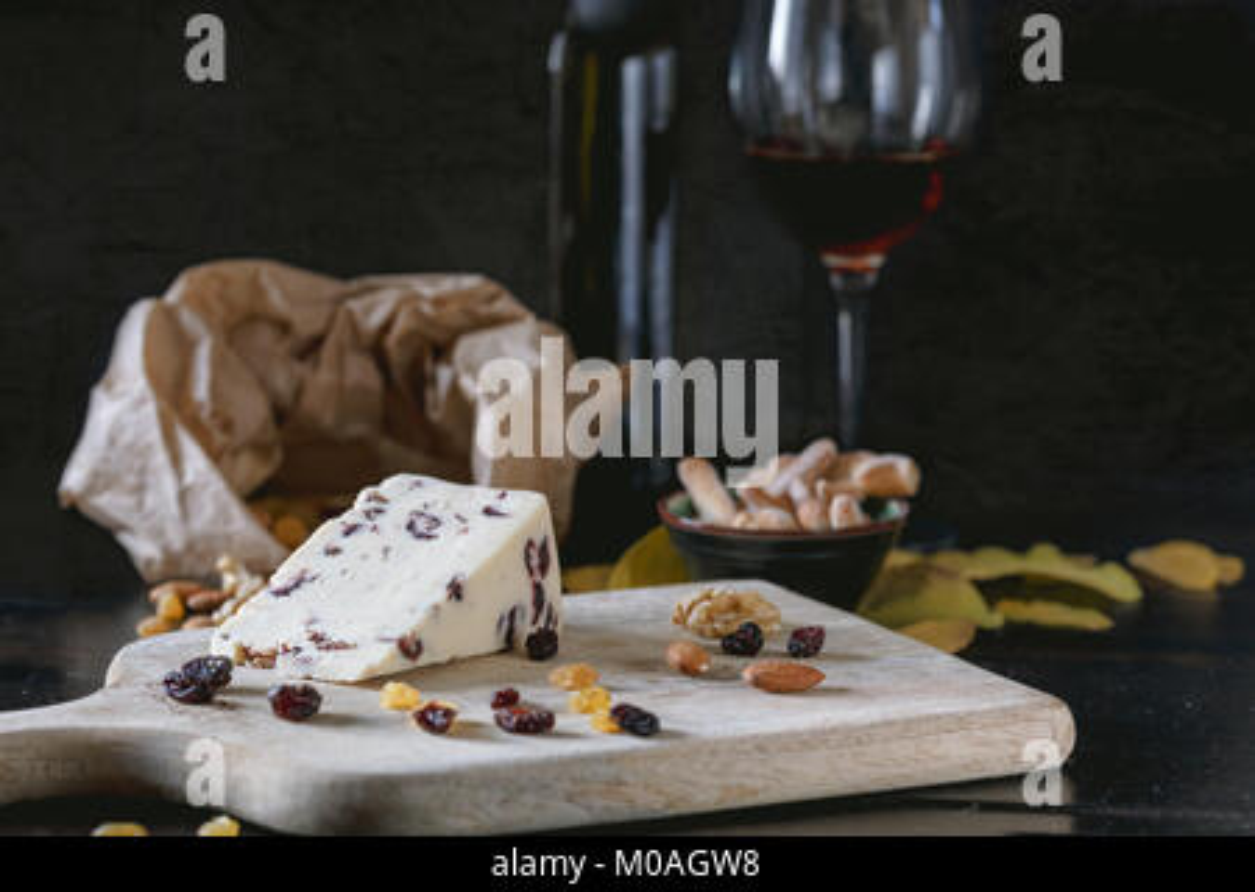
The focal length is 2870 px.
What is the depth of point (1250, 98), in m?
1.148
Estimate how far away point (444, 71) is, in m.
1.195
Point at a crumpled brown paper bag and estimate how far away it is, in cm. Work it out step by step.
Pixel: (288, 405)
Endpoints: (71, 461), (556, 333)
Size in pixels = √((556 − 71)² + (461 − 333)²) = 502 px
Actual size ≈ 19.1 cm
Distance from the camera = focal length × actual size ÷ size in pixels = 2870 × 19.1 ÷ 502 = 109.2 cm
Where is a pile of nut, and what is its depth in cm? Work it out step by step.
Pixel: (801, 489)
Endpoints: (690, 497), (918, 478)
Size in pixels = √((918 − 690)² + (497 − 478)²) = 229 px
Actual size ≈ 8.0 cm
Distance from the camera = focal length × actual size ÷ size in pixels = 2870 × 8.0 ÷ 229 = 100.3 cm
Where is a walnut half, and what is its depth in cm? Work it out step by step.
Pixel: (726, 611)
Endpoints: (673, 614), (779, 611)
Size in pixels = √((779 − 673)² + (614 − 611)²) = 106 px
Actual size ≈ 3.3 cm
Distance from the camera = focal length × actual size ÷ size in pixels = 2870 × 3.3 ÷ 106 = 89.3 cm
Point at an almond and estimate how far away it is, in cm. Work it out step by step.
Pixel: (782, 675)
Endpoints: (743, 675), (821, 678)
Size in pixels = √((821 − 743)² + (678 − 675)²) = 78 px
Actual size ≈ 2.3 cm
Distance from the camera = focal length × actual size ÷ size in pixels = 2870 × 2.3 ÷ 78 = 84.6 cm
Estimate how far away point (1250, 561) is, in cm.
108.0
